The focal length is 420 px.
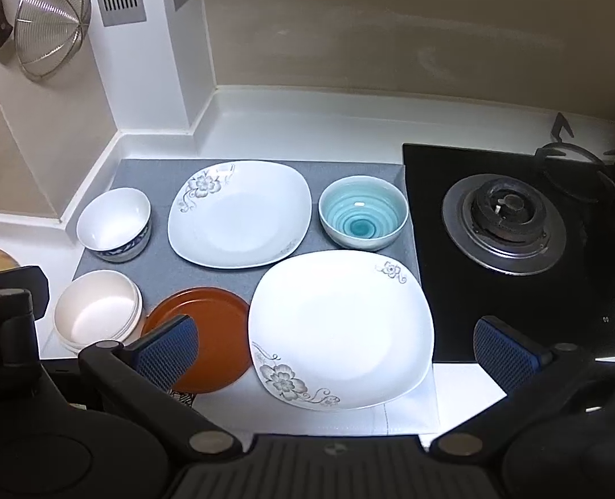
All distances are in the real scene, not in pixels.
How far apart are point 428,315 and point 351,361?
106mm

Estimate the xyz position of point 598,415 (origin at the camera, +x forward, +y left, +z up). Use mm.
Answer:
(56, -49, -30)

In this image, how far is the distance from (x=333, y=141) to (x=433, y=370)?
17.31 inches

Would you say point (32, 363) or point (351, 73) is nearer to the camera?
point (32, 363)

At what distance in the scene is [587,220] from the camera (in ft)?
1.98

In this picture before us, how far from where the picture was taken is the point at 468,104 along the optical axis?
2.392ft

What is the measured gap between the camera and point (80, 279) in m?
0.51

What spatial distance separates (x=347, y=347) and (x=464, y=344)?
145 mm

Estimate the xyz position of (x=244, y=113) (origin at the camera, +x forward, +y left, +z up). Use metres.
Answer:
(0.799, 0.127, 0.264)

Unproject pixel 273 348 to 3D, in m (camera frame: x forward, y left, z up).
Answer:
(0.486, 0.041, -0.115)

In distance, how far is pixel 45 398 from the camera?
0.223 ft

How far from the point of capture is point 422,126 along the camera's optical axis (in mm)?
761

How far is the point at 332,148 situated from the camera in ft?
2.38

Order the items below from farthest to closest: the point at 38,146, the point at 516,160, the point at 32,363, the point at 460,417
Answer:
the point at 516,160, the point at 38,146, the point at 460,417, the point at 32,363

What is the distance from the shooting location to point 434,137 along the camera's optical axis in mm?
738

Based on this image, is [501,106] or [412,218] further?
[501,106]

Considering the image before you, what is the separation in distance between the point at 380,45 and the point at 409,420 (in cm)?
59.6

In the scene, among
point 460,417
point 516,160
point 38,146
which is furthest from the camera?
point 516,160

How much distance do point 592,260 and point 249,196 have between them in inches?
21.43

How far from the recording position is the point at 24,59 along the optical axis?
411 mm

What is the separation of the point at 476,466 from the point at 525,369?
2.02 inches

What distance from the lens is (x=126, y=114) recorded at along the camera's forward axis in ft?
2.21

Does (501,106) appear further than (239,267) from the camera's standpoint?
Yes
